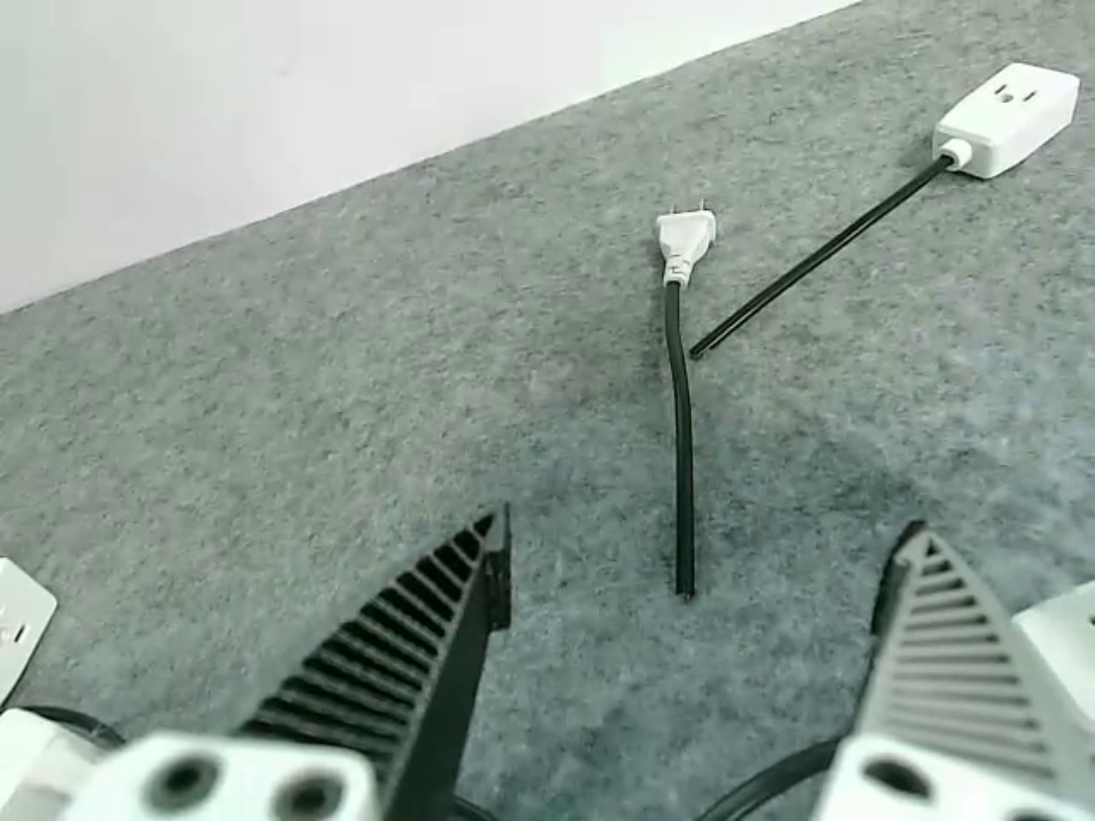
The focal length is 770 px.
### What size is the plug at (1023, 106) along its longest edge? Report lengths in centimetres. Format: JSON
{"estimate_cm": 5.5}

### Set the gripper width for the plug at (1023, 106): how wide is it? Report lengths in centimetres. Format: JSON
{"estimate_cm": 3.3}

